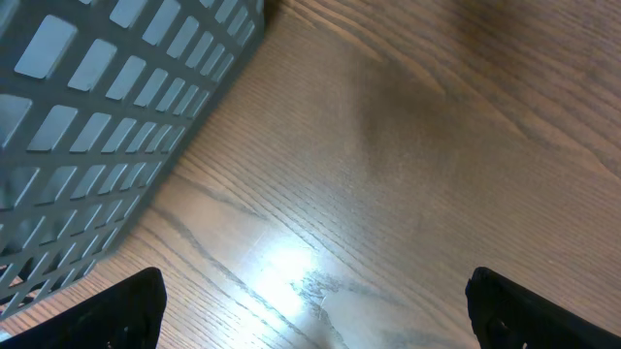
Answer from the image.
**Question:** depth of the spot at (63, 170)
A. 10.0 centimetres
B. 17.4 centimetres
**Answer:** B. 17.4 centimetres

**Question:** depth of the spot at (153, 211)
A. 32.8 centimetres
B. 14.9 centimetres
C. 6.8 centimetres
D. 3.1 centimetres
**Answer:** A. 32.8 centimetres

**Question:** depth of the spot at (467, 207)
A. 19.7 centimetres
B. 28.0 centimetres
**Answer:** B. 28.0 centimetres

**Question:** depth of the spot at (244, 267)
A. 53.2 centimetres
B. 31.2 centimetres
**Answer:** B. 31.2 centimetres

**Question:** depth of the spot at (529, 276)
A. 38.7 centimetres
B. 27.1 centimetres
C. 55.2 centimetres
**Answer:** B. 27.1 centimetres

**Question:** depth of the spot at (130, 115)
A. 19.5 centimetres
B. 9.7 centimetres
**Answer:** A. 19.5 centimetres

